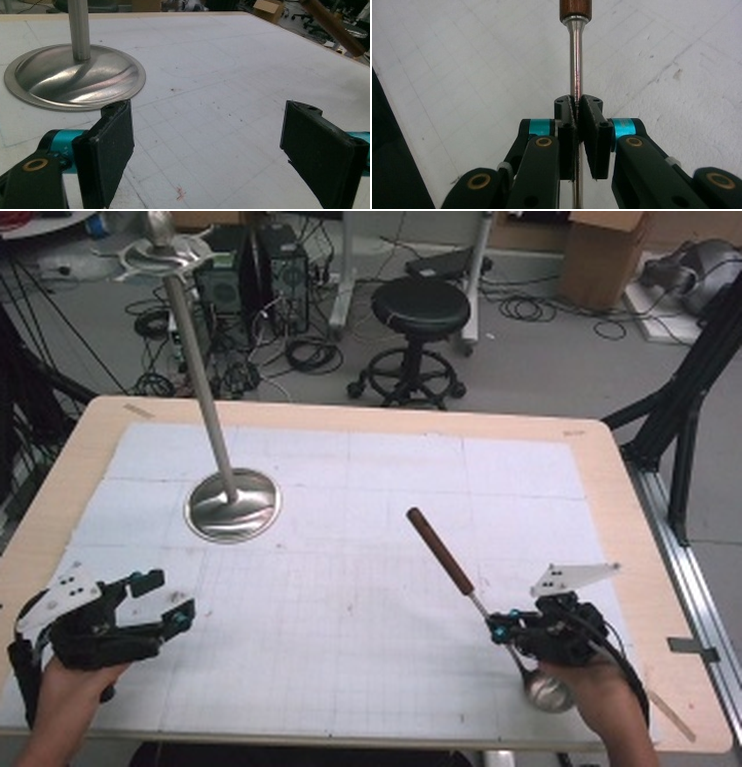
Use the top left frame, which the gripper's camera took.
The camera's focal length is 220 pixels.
What distance separates the spot at (337,139) from the camera?
Answer: approximately 7.0 centimeters
Checking: how far is the spot at (337,139) from the spot at (83,126)?
Answer: approximately 19.3 centimeters
Checking: how far is the spot at (87,139) from my camera right now?
Answer: approximately 6.7 centimeters
Work out whether the spot at (83,126) or the spot at (314,67) is the more distant one.
Answer: the spot at (314,67)
